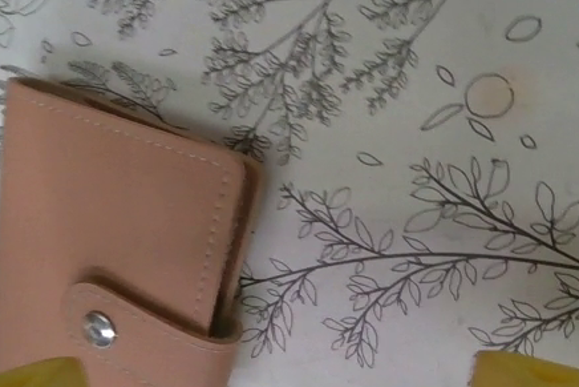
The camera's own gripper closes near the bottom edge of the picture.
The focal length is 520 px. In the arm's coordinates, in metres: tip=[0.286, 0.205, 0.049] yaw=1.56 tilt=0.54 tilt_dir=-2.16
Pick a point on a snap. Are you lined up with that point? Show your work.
Snap: at (98, 326)
Spot straight below the gripper: (344, 309)
Error right in the picture ~ -0.055 m
Error up in the picture ~ -0.005 m
Picture right, in the arm's axes = (cos(yaw), sin(yaw)) = (cos(1.56), sin(1.56)) = (0.011, 1.000)
Picture up, in the arm's axes = (-sin(yaw), cos(yaw)) = (-1.000, 0.011)
Move = error right * picture right + error up * picture up = -0.055 * (0.011, 1.000) + (-0.005) * (-1.000, 0.011) = (0.004, -0.055) m
Goal = tip + move = (0.286, 0.205) + (0.004, -0.055) = (0.290, 0.150) m
Distance to move = sqrt(0.004**2 + (-0.055)**2) = 0.055 m
Lined up (within 0.02 m)? 0.055 >= 0.02, so no
